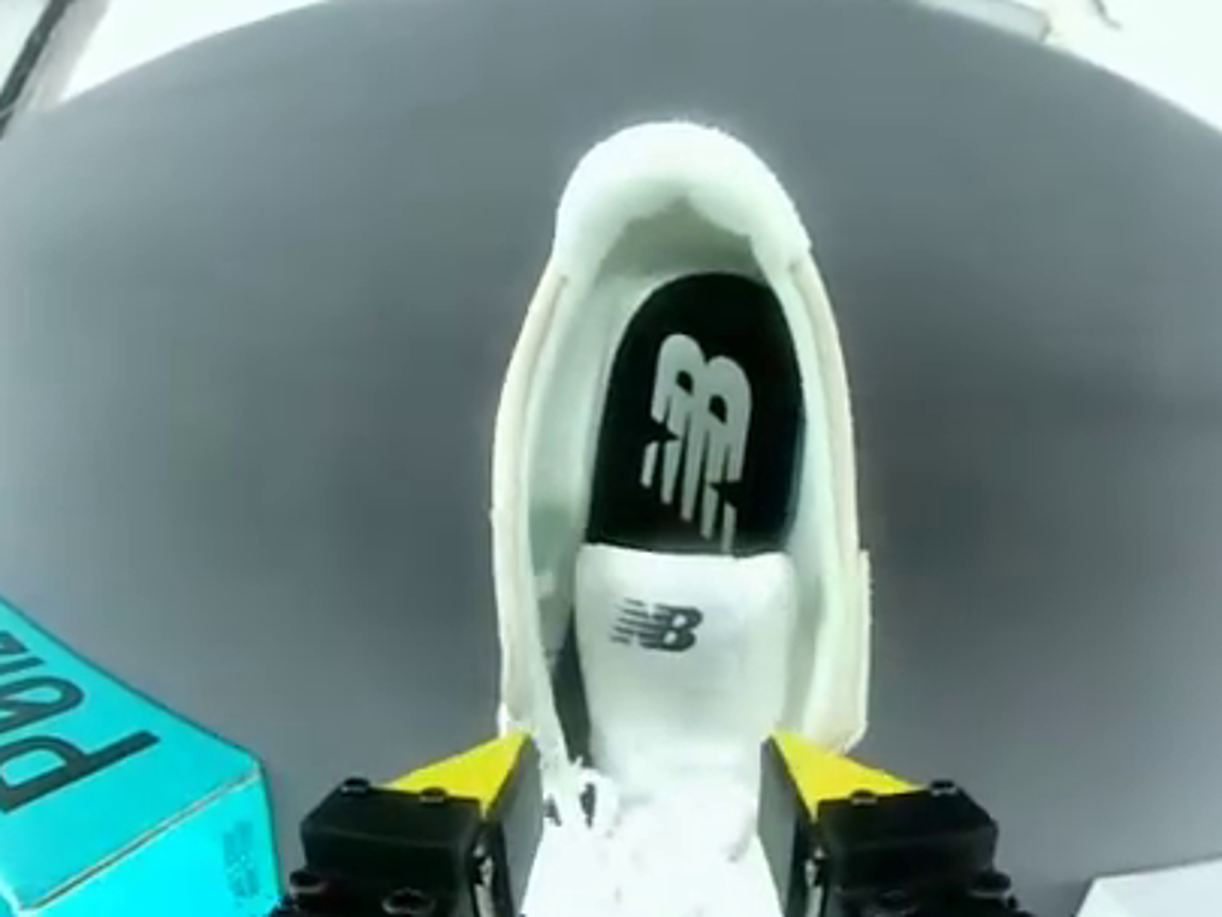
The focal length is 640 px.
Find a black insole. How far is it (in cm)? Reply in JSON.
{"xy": [701, 432], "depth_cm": 17.9}
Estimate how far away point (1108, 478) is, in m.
0.207
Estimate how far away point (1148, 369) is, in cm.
20.4
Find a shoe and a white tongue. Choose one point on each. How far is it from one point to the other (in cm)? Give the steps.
Shoe: at (674, 523), depth: about 18.1 cm
White tongue: at (683, 631), depth: about 13.8 cm
Offset in the image plane: about 2.2 cm
Depth offset = 18.1 - 13.8 = 4.3 cm
Total distance = sqrt(offset in the image plane^2 + depth offset^2) = sqrt(2.2^2 + 4.3^2) = 4.8 cm
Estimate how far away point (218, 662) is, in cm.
24.5
